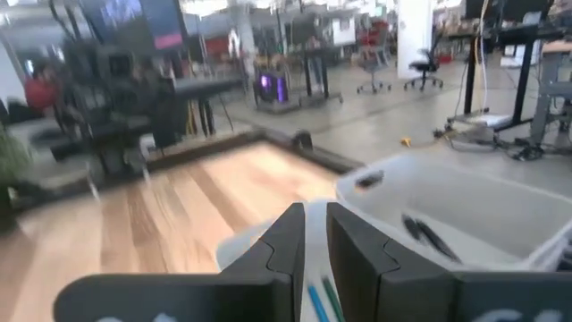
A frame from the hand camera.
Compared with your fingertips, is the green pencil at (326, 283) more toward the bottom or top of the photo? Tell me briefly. The green pencil at (326, 283) is nearer the bottom of the photo than the fingertips.
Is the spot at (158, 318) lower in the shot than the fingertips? Yes.
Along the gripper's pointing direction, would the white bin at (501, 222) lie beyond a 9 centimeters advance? Yes
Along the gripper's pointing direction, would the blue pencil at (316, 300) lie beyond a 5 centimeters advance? Yes
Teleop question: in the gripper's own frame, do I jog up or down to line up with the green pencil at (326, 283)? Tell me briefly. The gripper should go down.
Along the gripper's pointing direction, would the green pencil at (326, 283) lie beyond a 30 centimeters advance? No
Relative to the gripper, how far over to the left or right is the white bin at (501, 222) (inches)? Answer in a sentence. Relative to the jaws, the side-to-side position of the white bin at (501, 222) is 8.7 inches right.
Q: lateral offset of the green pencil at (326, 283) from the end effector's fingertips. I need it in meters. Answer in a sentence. Taken left-right from the claw, the green pencil at (326, 283) is located 0.032 meters right.
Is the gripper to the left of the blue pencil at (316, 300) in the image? Yes
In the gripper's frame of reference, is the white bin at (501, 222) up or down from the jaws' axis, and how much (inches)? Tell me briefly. It's 4.5 inches down.
